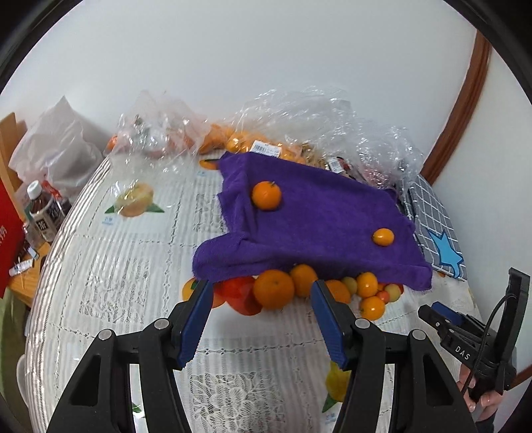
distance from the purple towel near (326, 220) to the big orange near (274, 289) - 7 in
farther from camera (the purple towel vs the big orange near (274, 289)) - the purple towel
